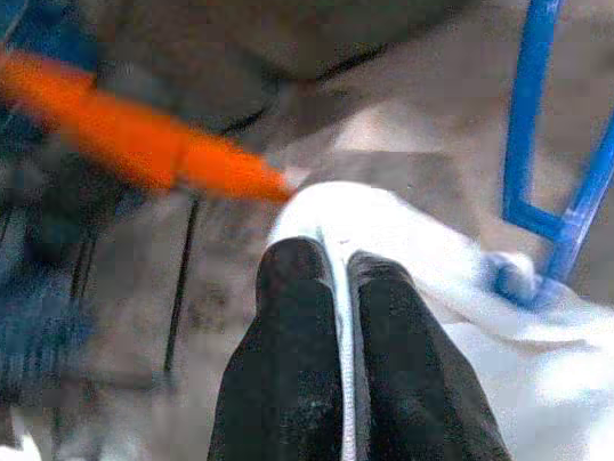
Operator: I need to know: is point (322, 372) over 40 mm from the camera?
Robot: yes
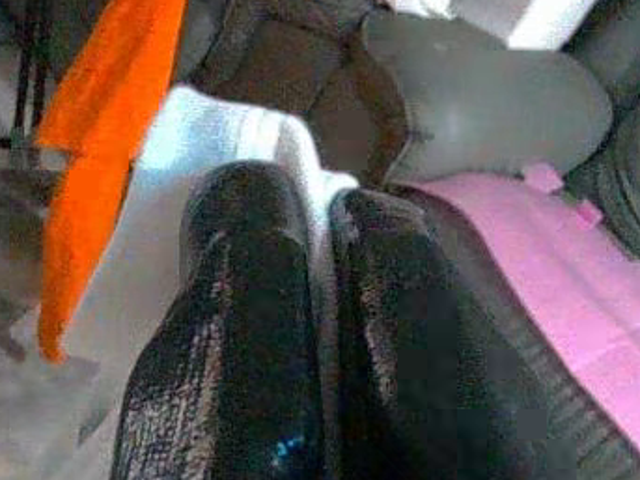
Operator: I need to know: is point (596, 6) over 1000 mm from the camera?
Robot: yes
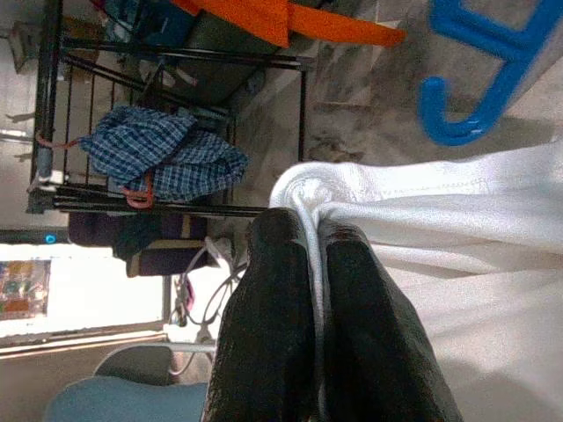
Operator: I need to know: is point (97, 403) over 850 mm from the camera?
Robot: no
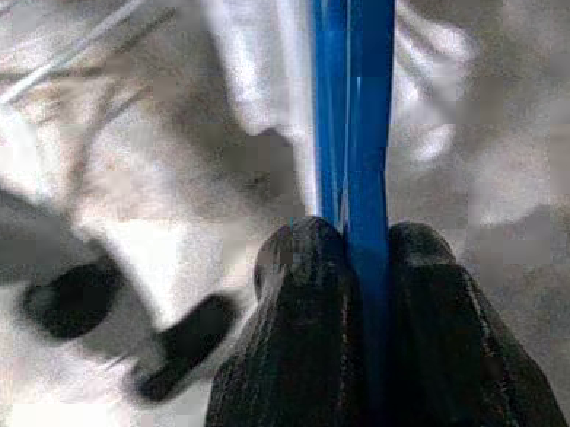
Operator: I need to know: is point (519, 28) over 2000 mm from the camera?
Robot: no
